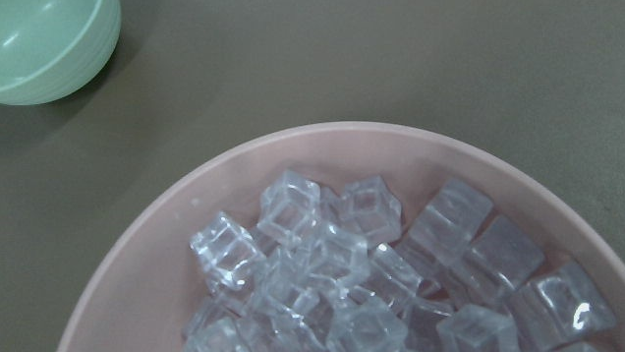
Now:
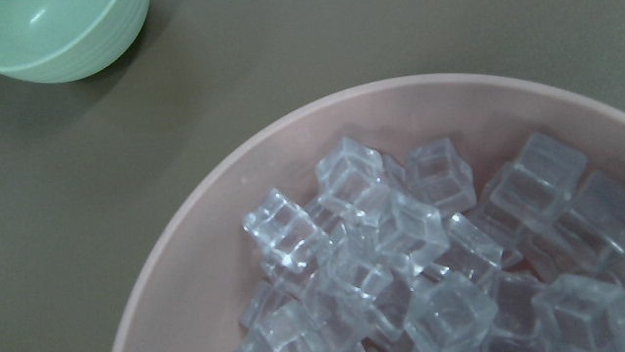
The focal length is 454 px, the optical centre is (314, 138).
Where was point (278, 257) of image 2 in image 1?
[219, 274]
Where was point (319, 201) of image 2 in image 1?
[258, 226]
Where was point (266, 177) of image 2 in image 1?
[215, 201]
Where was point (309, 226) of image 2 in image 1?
[248, 249]
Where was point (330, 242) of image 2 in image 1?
[267, 264]
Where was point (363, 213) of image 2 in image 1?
[299, 239]
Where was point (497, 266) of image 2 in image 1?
[413, 295]
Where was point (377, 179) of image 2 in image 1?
[313, 210]
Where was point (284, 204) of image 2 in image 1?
[227, 227]
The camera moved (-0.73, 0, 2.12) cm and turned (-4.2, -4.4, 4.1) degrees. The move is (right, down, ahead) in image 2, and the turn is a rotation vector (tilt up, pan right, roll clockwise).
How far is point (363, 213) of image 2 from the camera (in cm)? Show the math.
In image 1: (299, 239)
Lens distortion: small
With the camera's turn undone = (299, 239) rotated by (4.2, 4.4, -4.1) degrees = (340, 204)
Disparity in x = 340 - 363 = -23 px
Pixels from centre = 340 - 314 = 26 px
Depth = (focal length × move right - pixels from centre × move ahead) / disparity = (454 × (-0.73) - 26 × 2.12) / (-23) = (-331.42 - 55.12) / (-23) = -386.54 / (-23) = 16.8 cm
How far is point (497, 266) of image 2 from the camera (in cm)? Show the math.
In image 1: (413, 295)
Lens distortion: small
With the camera's turn undone = (413, 295) rotated by (4.2, 4.4, -4.1) degrees = (457, 253)
Disparity in x = 457 - 497 = -40 px
Pixels from centre = 457 - 314 = 143 px
Depth = (focal length × move right - pixels from centre × move ahead) / disparity = (454 × (-0.73) - 143 × 2.12) / (-40) = (-331.42 - 303.16) / (-40) = -634.58 / (-40) = 15.9 cm
